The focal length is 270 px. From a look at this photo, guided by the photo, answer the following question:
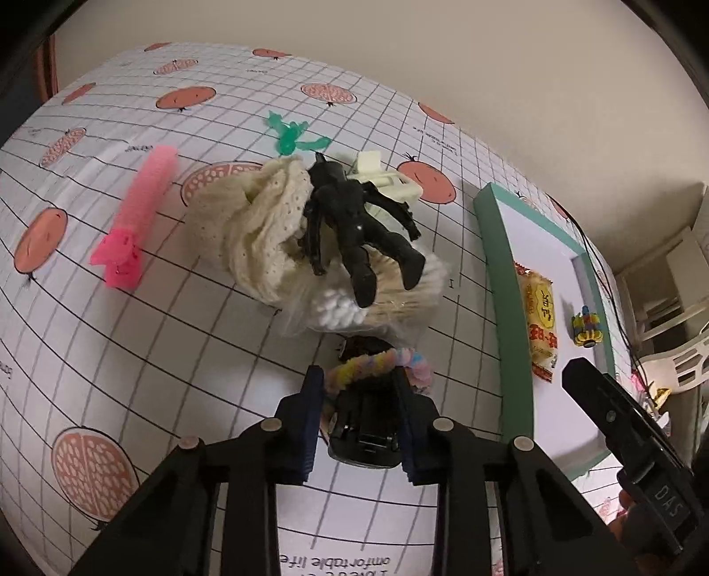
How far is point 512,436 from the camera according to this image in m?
0.155

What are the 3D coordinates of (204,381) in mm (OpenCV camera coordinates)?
(-76, 39, 122)

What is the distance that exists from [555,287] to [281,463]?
33.5cm

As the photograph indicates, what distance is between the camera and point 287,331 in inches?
5.67

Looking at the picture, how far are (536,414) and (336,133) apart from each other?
32.3 cm

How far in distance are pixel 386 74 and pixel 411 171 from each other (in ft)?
0.825

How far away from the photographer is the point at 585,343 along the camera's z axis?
0.224 m

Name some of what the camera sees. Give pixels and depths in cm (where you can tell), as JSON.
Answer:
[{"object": "cream knitted cloth", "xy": [262, 231], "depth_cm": 12.0}, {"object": "pastel fuzzy hair tie", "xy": [377, 361]}, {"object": "gridded tablecloth", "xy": [177, 346], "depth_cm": 12.2}]

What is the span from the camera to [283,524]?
10.5cm

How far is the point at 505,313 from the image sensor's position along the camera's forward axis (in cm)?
19.5

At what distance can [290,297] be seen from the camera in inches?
5.08

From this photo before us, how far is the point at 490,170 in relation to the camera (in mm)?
321

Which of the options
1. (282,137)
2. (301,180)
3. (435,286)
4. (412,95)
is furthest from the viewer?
(412,95)

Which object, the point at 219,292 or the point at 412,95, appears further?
the point at 412,95

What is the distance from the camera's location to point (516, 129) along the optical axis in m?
0.346

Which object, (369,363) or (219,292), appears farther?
(219,292)

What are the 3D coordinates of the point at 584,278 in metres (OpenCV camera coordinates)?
(0.344, -0.040, 0.295)

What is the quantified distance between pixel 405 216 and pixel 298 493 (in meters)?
0.154
